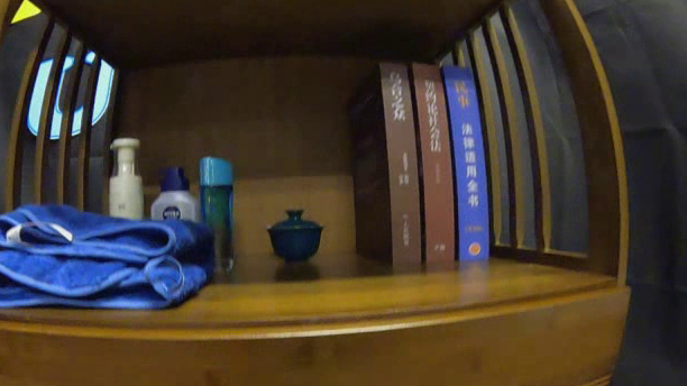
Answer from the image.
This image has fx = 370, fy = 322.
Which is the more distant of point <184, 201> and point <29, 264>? point <184, 201>
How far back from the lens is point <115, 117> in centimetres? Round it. 50
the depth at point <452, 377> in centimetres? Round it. 19
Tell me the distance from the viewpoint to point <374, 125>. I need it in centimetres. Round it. 44
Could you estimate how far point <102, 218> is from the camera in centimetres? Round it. 29
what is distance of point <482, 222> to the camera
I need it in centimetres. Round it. 40
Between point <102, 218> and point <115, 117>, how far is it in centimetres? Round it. 30
